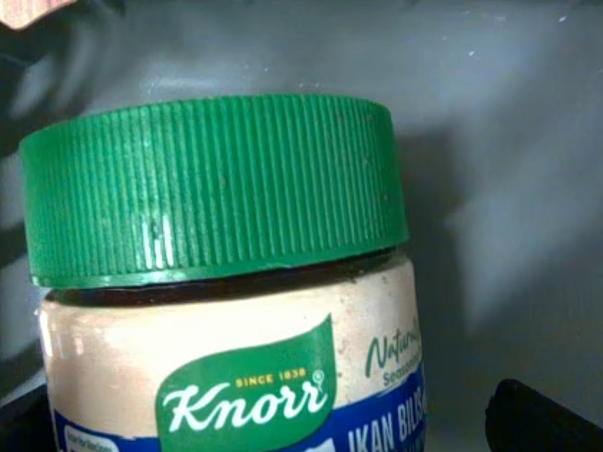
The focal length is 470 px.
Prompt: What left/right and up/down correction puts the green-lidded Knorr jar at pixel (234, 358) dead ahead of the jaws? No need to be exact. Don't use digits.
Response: Left by one centimetre; up by three centimetres.

